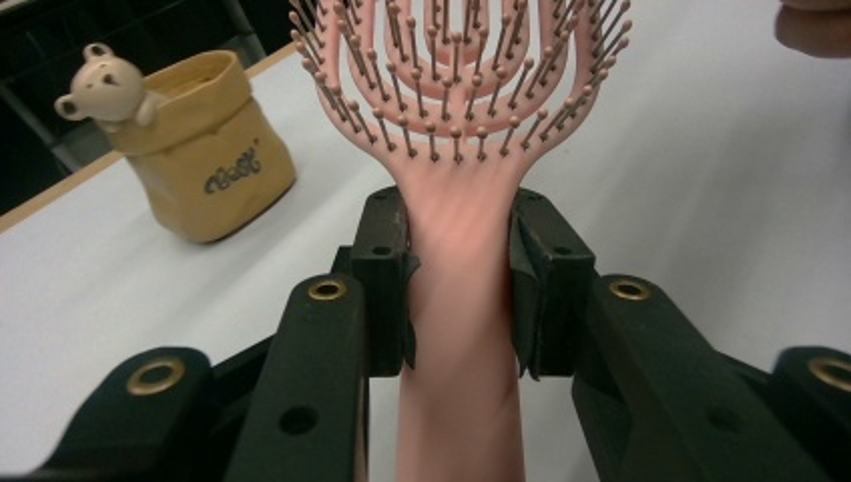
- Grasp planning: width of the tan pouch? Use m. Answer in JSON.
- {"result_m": 0.070}
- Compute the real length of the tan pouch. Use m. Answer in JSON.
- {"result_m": 0.100}
